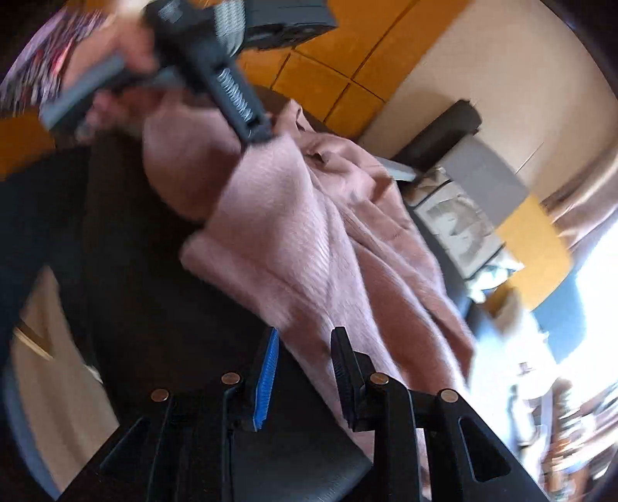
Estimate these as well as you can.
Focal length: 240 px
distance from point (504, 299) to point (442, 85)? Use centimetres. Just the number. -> 109
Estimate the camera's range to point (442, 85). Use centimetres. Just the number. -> 82
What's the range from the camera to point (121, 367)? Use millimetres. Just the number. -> 104
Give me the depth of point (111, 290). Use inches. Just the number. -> 5
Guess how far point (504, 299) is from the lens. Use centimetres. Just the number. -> 67
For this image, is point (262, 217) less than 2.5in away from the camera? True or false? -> False
